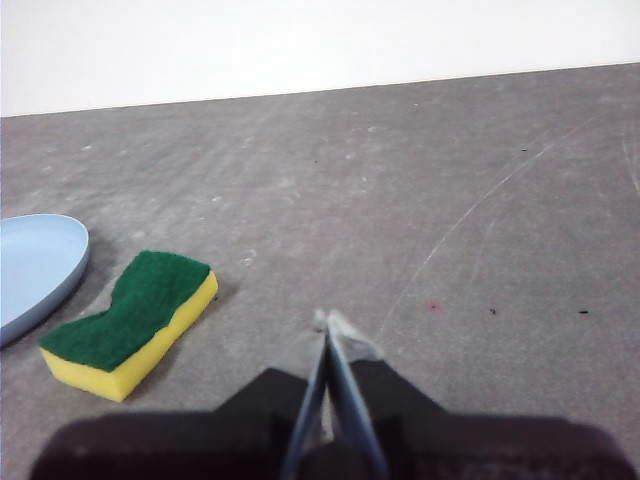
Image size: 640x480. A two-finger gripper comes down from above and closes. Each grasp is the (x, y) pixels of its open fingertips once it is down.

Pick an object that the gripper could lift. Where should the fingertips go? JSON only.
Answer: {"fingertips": [[49, 373], [190, 338]]}

